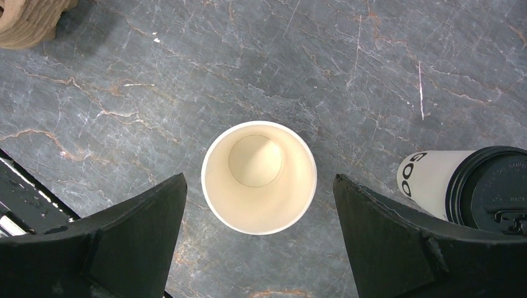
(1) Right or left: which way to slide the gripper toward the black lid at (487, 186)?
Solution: Looks like right.
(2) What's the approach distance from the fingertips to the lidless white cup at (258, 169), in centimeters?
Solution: Approx. 9.7 cm.
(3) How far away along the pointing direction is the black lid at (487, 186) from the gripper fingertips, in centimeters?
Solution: Roughly 2.9 cm.
